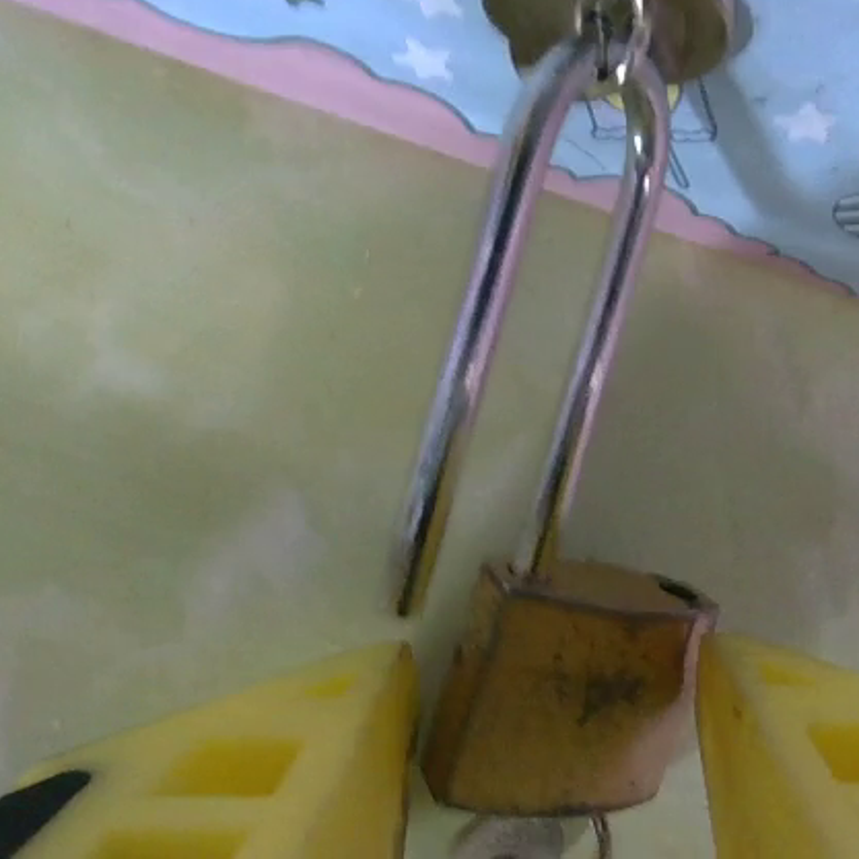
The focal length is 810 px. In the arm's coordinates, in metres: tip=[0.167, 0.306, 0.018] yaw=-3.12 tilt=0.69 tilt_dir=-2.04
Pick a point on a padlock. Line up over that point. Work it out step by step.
Padlock: pixel (575, 684)
Where the gripper would land: (556, 680)
Gap right in the image ~ 0.001 m
Gap up in the image ~ 0.001 m
Image right, in the arm's axes = (cos(yaw), sin(yaw)) = (cos(-3.12), sin(-3.12)) = (-1.000, -0.022)
Image up, in the arm's axes = (-sin(yaw), cos(yaw)) = (0.022, -1.000)
Move = gap right * image right + gap up * image up = 0.001 * (-1.000, -0.022) + 0.001 * (0.022, -1.000) = (-0.001, -0.001) m
Target = tip + move = (0.167, 0.306) + (-0.001, -0.001) = (0.166, 0.305) m
Length of the move = sqrt((-0.001)**2 + (-0.001)**2) = 0.001 m
Lined up before the move (within 0.02 m)? 0.001 < 0.02, so yes
